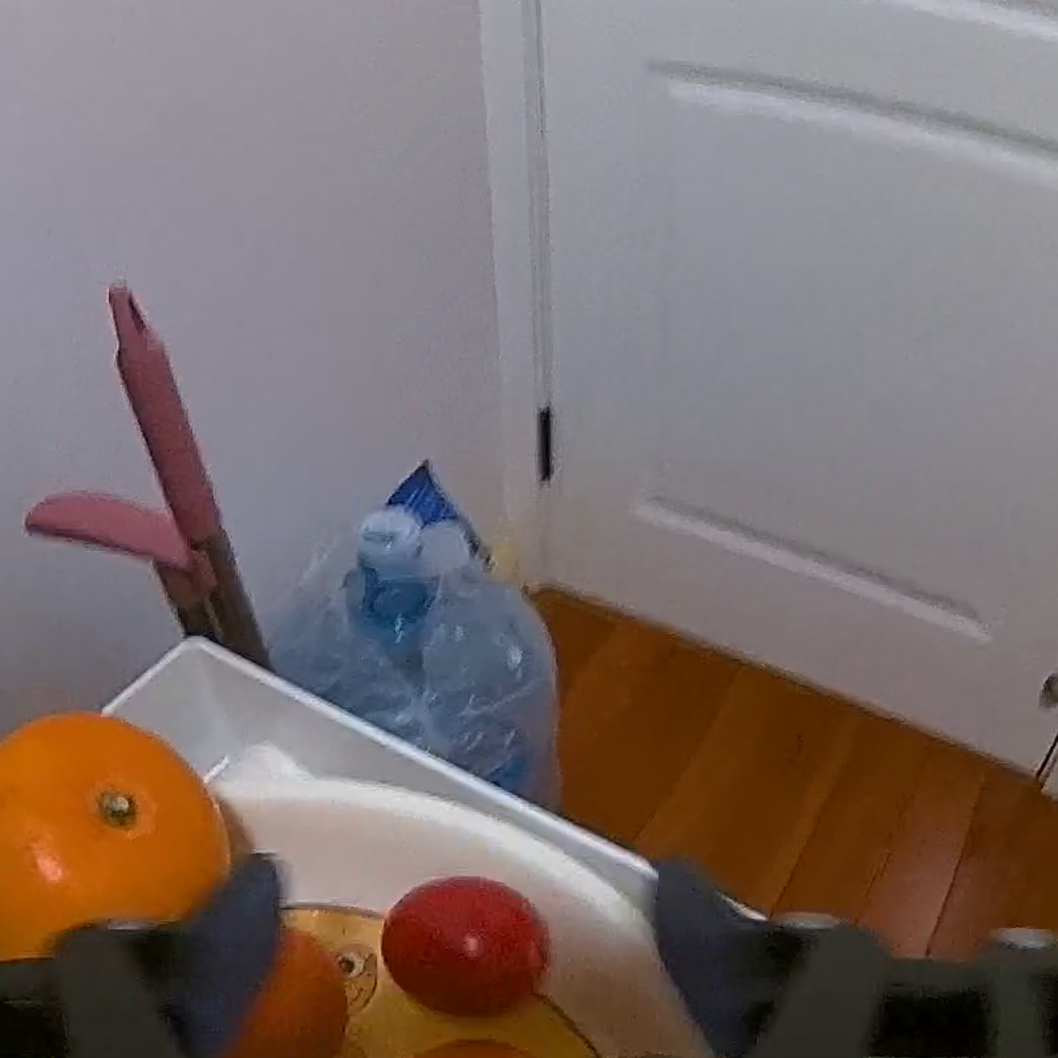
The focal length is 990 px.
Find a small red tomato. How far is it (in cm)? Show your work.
Position in the image: (463, 948)
Edge pixels: (381, 946), (548, 946)
Size in the image = 548 − 381 = 167 px
True size ≈ 3.4 cm
Depth = focal length × true size ÷ size in the image = 990 × 3.4 ÷ 167 = 20.2 cm
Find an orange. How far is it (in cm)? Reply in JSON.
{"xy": [81, 822], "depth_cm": 17.1}
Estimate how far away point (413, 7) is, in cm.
86.9
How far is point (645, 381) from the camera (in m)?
1.174
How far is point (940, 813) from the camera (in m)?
1.160
